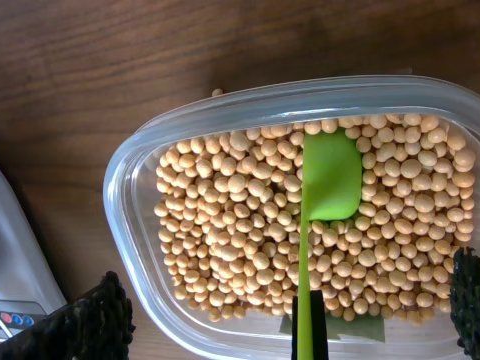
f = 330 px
To reach the green spoon, the hand has to go right.
With respect to the gripper tips, the lateral displacement of the white scale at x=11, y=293 is 22.5 cm to the left.
For the fingertips to be even with the green spoon, the arm must advance 4.6 cm.
Looking through the camera, the white scale is about 27.0 cm away.
